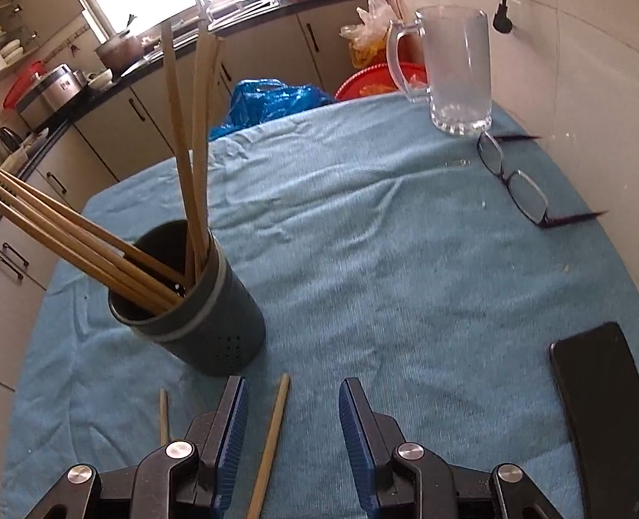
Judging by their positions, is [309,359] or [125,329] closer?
[309,359]

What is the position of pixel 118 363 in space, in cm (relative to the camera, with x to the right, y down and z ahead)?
(-19.4, 9.8, 27.4)

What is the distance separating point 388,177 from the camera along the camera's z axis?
336mm

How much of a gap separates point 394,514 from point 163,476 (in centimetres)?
5.3

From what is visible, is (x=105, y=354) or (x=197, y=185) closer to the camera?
(x=197, y=185)

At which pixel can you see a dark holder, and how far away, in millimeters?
(193, 315), 181 millimeters

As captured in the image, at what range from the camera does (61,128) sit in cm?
107.1

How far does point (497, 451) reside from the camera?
16.4cm

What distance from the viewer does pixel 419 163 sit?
1.112 feet

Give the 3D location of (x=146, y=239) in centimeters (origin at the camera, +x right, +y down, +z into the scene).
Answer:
(-11.9, -1.6, 21.3)

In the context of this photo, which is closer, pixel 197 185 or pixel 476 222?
pixel 197 185

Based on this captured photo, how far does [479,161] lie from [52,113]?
1.64 m

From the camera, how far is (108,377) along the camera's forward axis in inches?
10.48

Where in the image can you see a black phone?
(611, 436)

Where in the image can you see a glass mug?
[457, 73]

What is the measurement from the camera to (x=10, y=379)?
640 mm

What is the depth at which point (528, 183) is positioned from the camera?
0.28 metres

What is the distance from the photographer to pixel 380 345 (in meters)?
0.23

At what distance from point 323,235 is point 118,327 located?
0.759 ft

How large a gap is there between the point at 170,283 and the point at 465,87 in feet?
1.18
